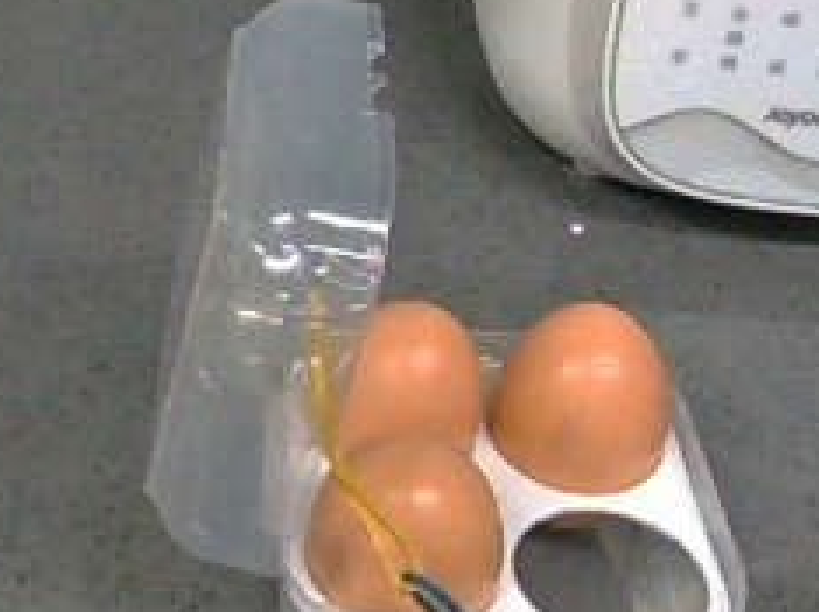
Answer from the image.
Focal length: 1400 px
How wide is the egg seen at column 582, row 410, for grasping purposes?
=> ~38 mm
